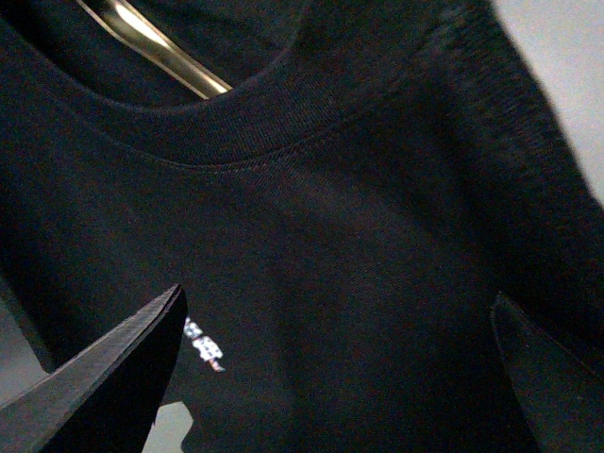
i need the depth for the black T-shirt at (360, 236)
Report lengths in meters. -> 0.115 m.
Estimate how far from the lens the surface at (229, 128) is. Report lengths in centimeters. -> 10.9 cm.
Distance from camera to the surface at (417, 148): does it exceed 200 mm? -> No.
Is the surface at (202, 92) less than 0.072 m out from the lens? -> No.
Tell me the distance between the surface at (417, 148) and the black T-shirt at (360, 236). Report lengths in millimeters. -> 33 mm.
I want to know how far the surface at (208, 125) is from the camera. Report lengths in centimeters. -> 11.2 cm.
